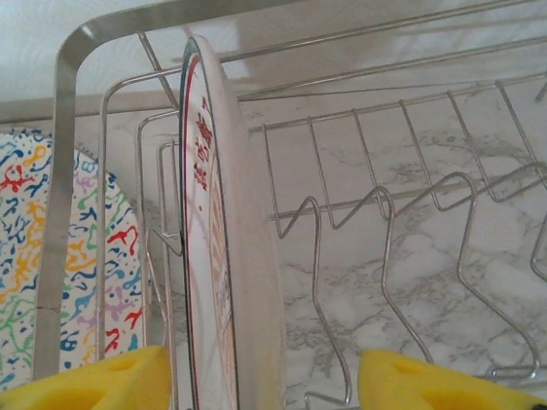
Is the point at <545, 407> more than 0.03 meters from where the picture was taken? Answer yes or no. Yes.
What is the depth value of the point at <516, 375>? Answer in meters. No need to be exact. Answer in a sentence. I'd say 0.21 meters.
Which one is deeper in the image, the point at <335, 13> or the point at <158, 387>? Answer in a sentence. That would be the point at <335, 13>.
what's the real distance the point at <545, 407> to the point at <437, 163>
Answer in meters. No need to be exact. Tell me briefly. roughly 0.21 meters
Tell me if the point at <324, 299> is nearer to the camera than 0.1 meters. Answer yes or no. No.
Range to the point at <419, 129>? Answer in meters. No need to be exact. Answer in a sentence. Its depth is about 0.27 meters.
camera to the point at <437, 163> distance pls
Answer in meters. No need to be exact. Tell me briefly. 0.26 meters.
